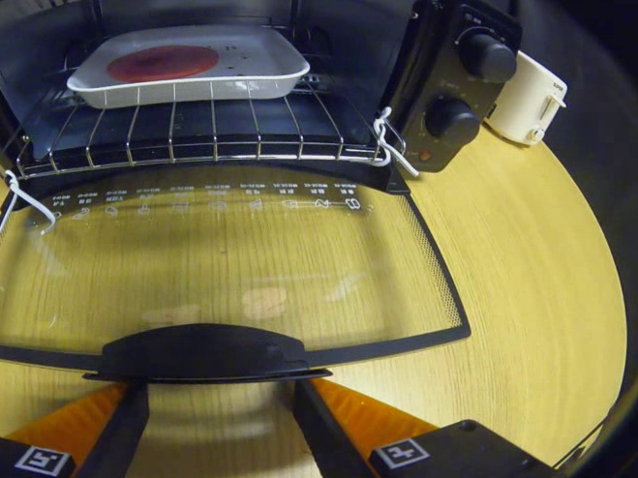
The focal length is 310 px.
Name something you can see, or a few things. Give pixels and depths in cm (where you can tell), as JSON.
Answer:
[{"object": "toaster oven door", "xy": [211, 268], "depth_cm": 16.6}, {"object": "dark door handle", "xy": [206, 352]}, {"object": "wire rack", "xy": [192, 137]}, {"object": "white rectangular tray", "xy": [211, 74]}, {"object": "cream-coloured appliance", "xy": [526, 101]}]

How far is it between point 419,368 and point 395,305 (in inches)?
1.89

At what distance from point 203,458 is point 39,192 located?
0.224 m

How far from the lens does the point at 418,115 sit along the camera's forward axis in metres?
0.192

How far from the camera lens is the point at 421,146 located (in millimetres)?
221

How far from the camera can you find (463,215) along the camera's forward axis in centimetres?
25.1

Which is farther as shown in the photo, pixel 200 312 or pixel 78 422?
pixel 200 312

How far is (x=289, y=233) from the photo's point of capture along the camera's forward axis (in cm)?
19.2

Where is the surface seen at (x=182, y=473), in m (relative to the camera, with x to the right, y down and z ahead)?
(-0.054, 0.137, 0.101)

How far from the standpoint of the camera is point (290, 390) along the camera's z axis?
143 millimetres

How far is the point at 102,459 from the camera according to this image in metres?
0.053

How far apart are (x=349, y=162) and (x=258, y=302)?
0.398 ft

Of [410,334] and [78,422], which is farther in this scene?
[410,334]

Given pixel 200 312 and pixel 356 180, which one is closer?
pixel 200 312

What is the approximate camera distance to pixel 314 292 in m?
0.176

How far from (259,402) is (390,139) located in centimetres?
19.9

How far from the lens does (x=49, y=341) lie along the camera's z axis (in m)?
0.113

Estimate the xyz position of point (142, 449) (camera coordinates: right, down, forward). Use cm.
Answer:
(-7.5, 12.2, 10.1)
